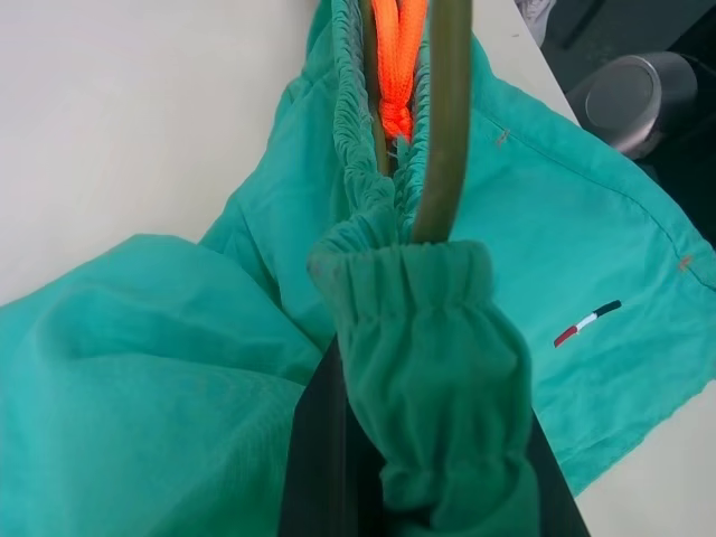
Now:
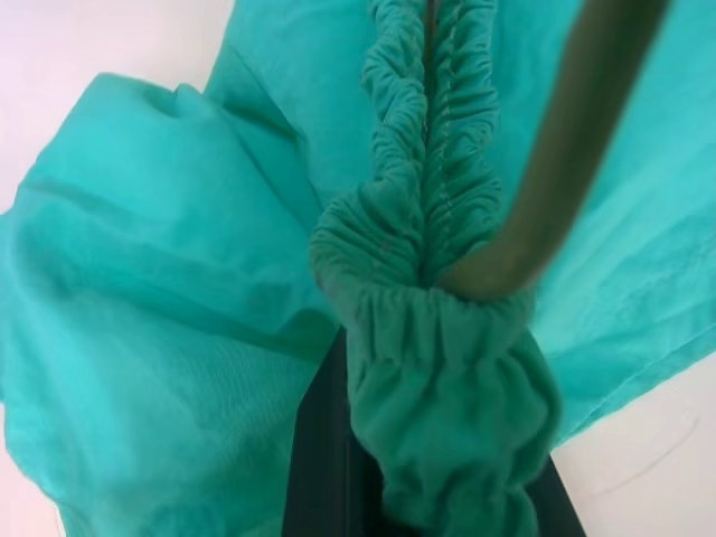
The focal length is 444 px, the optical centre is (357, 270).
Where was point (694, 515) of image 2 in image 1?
out of view
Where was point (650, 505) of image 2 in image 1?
out of view
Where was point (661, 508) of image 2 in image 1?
out of view
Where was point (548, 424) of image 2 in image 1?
on the gripper
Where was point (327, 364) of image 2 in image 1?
on the gripper
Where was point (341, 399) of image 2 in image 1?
on the gripper
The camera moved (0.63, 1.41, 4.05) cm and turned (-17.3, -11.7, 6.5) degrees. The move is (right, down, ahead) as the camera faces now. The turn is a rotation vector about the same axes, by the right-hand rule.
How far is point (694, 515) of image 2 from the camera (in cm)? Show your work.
In image 1: out of view, so can't triangulate
Estimated depth ≈ 15.0 cm
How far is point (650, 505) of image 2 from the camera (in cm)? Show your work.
In image 1: out of view, so can't triangulate
Estimated depth ≈ 15.4 cm
